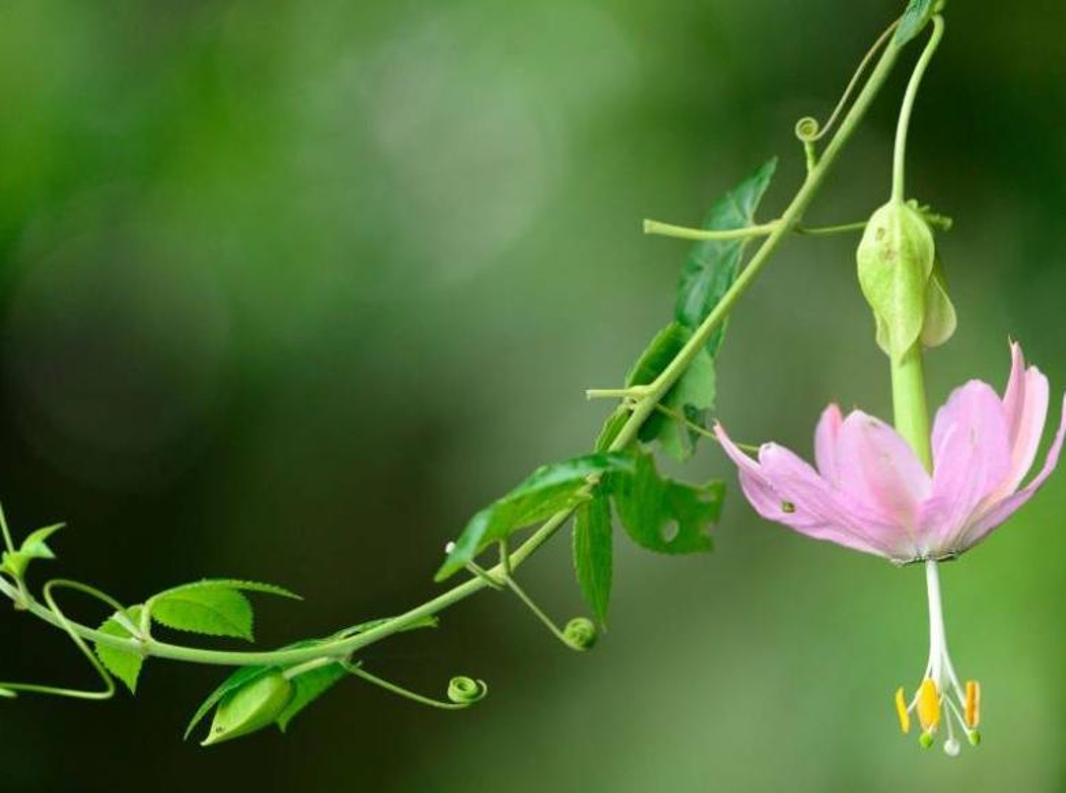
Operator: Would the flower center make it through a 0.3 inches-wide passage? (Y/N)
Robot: N
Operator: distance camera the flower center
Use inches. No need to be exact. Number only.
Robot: 18
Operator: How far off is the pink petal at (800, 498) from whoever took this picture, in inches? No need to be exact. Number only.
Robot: 18
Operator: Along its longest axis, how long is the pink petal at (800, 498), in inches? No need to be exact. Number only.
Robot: 2
